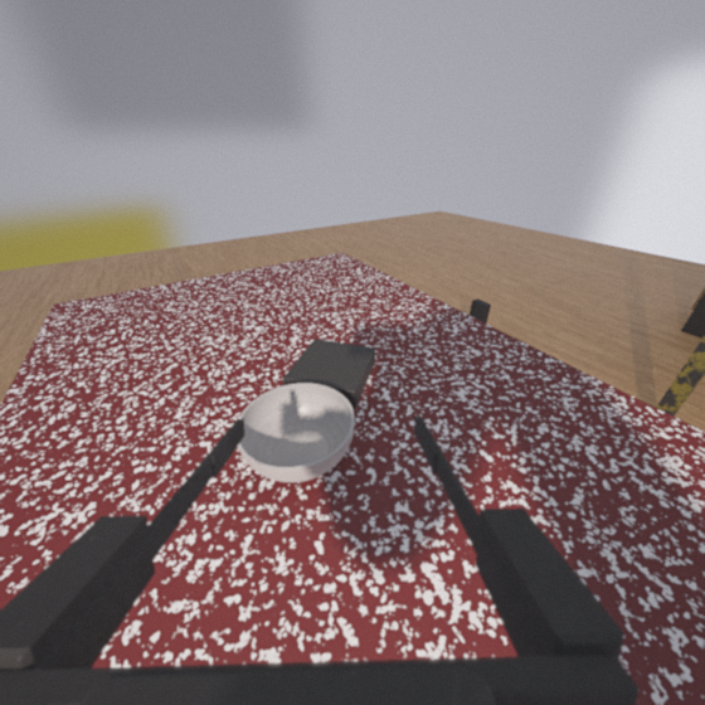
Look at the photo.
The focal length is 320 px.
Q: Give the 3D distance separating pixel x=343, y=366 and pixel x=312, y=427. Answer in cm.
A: 8.0
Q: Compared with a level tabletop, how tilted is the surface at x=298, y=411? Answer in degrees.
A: 52
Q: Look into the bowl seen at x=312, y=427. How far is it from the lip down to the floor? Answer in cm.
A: 3.8
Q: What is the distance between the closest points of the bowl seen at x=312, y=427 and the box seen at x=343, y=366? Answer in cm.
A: 2.3
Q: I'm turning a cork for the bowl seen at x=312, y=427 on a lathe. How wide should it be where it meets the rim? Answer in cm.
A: 9.1
